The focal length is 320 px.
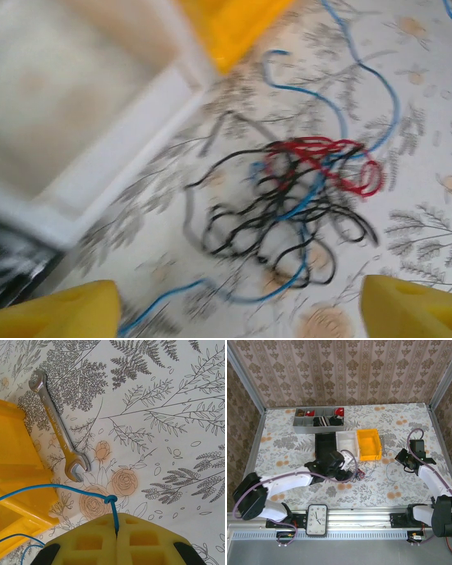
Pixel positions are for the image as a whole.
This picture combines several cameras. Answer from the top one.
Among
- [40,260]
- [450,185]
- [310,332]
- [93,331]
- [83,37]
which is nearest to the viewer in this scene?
[93,331]

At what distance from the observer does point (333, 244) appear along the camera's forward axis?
18.5 cm

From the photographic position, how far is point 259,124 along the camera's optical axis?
20.5cm

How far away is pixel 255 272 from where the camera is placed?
0.592ft

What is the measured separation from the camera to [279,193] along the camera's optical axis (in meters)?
0.19

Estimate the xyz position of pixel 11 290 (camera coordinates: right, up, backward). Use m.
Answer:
(-0.097, -0.055, -0.145)

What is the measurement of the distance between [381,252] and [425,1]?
7.30 inches

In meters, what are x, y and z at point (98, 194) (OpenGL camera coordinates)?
(-0.062, -0.012, -0.156)

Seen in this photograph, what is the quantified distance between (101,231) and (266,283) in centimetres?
10.0

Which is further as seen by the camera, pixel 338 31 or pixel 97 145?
pixel 338 31

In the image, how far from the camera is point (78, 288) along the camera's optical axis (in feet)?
0.28

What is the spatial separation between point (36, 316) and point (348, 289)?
0.16 metres

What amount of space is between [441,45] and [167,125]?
0.652 ft

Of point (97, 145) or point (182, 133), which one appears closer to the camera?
point (97, 145)

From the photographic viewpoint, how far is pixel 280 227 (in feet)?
0.61

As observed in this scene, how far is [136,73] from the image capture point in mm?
212

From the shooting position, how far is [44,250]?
151 millimetres
